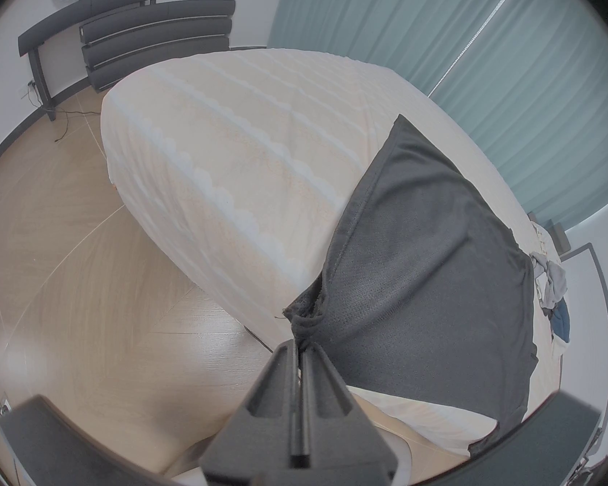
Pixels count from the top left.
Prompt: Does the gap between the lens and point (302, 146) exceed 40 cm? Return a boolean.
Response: false

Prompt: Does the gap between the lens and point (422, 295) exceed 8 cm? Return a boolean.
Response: true

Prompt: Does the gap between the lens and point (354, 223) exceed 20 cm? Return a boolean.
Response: false

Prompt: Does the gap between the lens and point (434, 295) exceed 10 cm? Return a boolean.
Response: true

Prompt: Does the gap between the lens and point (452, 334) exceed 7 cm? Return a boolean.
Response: true

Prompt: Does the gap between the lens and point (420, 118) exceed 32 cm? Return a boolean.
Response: true

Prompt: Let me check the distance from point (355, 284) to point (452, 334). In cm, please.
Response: roughly 13.1 cm

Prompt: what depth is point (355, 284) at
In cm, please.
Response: Maybe 13.4 cm.

